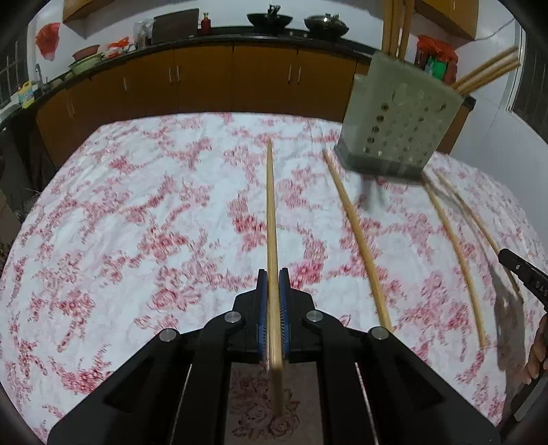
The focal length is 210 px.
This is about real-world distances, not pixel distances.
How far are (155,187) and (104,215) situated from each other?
0.200 feet

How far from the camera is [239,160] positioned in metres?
0.222

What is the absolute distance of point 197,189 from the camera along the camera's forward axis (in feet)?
0.613

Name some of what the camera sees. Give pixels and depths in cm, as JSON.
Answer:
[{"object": "floral tablecloth", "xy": [136, 212], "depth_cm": 16.2}, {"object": "perforated grey-green utensil holder", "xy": [400, 126], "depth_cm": 18.2}]

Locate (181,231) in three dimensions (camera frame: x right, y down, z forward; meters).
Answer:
(-0.073, 0.007, 0.156)

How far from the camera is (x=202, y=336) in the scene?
0.063 metres

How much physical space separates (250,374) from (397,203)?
0.700 feet

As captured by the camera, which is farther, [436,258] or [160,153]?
[160,153]

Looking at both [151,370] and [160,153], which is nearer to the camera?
[151,370]

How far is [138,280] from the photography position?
4.88 inches

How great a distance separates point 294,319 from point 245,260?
7.6cm

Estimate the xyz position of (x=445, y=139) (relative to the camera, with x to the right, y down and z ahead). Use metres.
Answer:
(1.490, -0.713, 1.265)

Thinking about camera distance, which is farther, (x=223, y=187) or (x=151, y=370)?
(x=223, y=187)

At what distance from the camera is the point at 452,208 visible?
0.219m

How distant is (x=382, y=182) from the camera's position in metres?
0.227

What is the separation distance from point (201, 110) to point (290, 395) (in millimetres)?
1473

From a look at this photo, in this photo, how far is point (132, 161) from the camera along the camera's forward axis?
20.9 cm

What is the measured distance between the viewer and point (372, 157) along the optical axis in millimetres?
220
